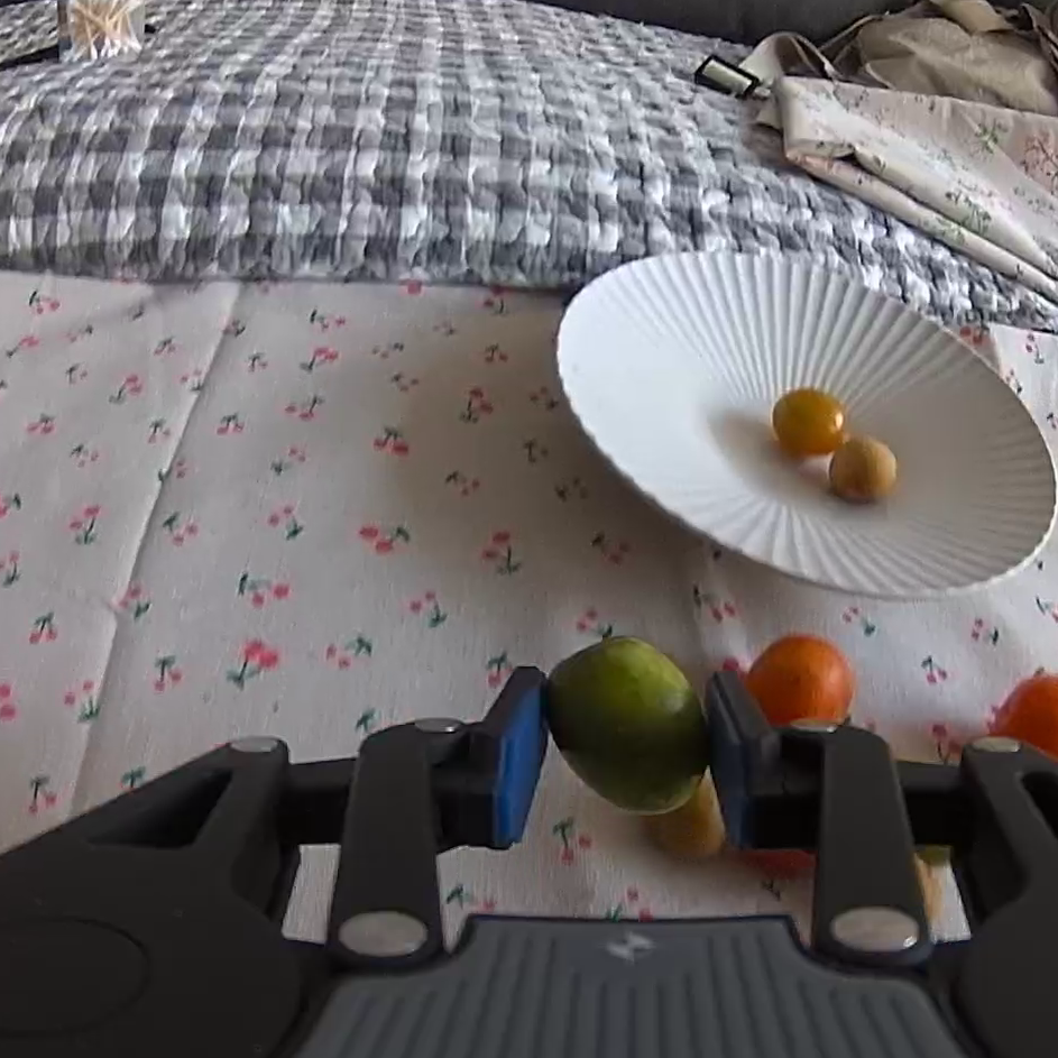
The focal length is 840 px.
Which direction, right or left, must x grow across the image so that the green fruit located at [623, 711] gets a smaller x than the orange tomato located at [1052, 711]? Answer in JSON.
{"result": "right"}

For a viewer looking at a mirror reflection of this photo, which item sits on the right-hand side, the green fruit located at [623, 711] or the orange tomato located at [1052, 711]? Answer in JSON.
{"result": "the green fruit"}

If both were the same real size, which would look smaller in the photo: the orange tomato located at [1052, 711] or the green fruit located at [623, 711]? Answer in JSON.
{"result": "the orange tomato"}

